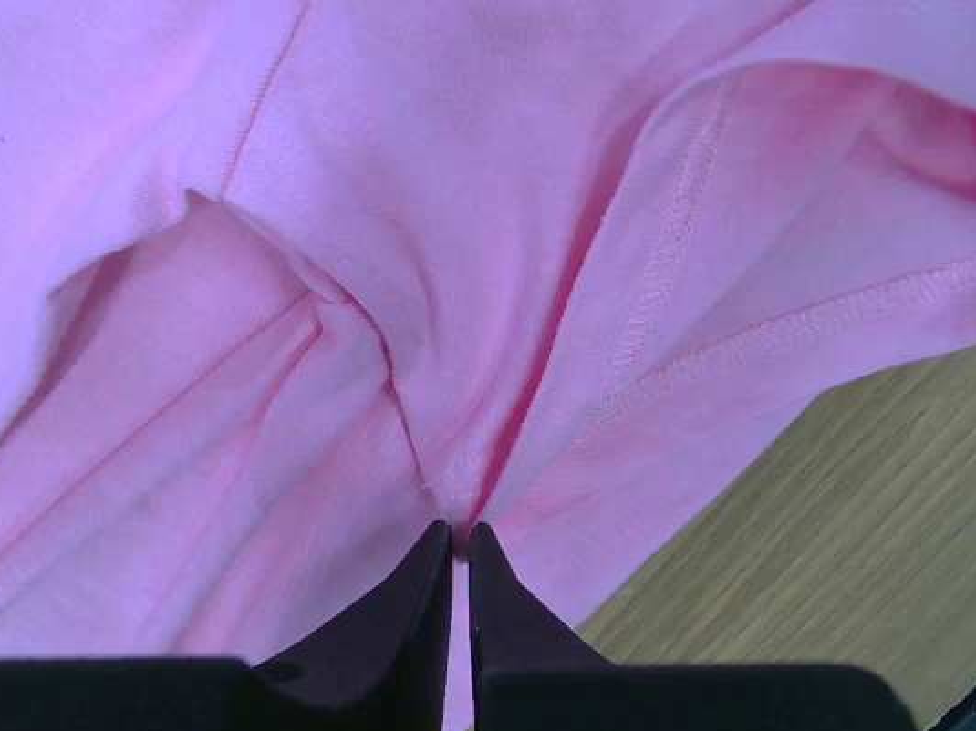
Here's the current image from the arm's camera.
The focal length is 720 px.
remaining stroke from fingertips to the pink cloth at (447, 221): 1.5 inches.
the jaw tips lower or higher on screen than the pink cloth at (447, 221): Lower.
